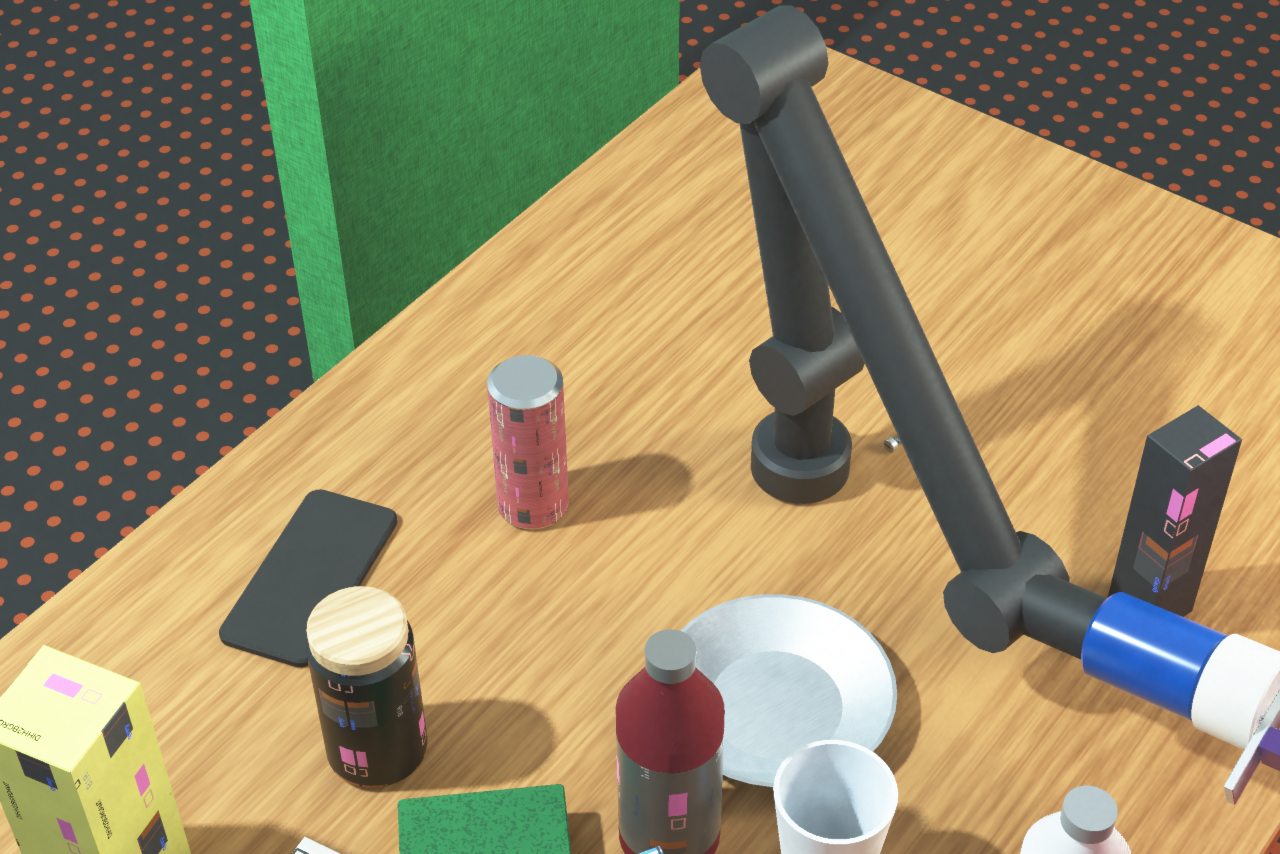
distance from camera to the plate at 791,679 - 1.42 m
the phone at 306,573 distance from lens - 1.49 m
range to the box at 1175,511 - 1.35 m
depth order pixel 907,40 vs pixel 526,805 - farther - pixel 907,40
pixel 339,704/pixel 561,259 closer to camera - pixel 339,704
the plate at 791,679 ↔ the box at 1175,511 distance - 0.28 m
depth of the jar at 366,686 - 1.28 m
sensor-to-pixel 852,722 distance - 1.39 m
